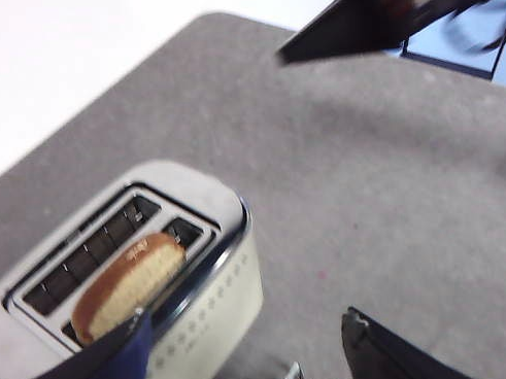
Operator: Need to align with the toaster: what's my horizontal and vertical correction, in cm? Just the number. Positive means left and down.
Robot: (18.4, 14.2)
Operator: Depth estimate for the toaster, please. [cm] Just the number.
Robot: 38.1
